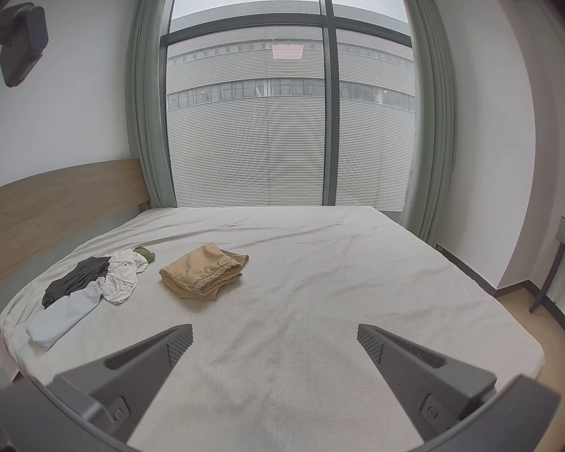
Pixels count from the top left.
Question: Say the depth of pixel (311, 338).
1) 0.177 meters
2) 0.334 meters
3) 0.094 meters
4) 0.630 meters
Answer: 2

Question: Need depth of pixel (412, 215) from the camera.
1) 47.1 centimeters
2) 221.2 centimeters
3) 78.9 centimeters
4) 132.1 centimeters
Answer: 4

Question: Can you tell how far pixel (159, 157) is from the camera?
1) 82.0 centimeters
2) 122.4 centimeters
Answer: 2

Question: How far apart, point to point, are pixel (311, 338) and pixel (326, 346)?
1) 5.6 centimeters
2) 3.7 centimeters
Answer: 2

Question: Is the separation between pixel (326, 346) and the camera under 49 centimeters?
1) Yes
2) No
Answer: 1

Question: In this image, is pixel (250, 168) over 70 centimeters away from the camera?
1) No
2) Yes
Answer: 2

